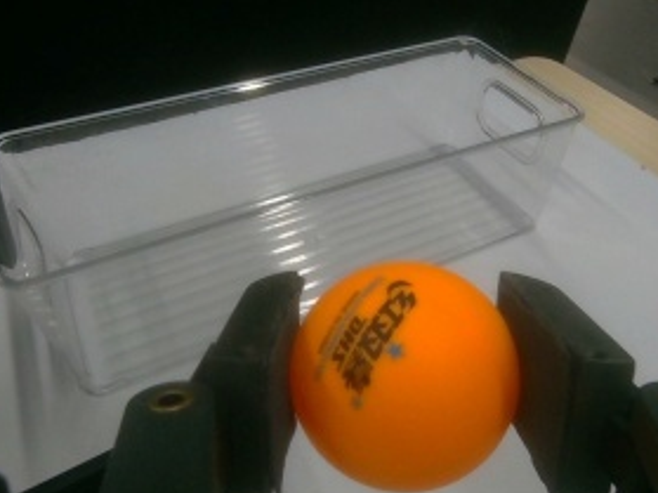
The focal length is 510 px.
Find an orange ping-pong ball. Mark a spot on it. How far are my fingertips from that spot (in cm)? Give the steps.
Where the fingertips would meet: at (393, 308), depth ≈ 11.2 cm
Orange ping-pong ball: at (402, 373), depth ≈ 7.4 cm
Forward = object depth − fingertip depth = 7.4 − 11.2 = -3.8 cm
Right of the fingertips ≈ -0.2 cm
Down from the fingertips ≈ 0.7 cm
Straight-line distance = √(forward² + right² + down²) = √((-3.8)² + (-0.2)² + 0.7²) = 3.9 cm
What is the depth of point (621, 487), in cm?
6.9
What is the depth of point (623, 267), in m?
0.282
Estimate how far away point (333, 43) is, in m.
1.184
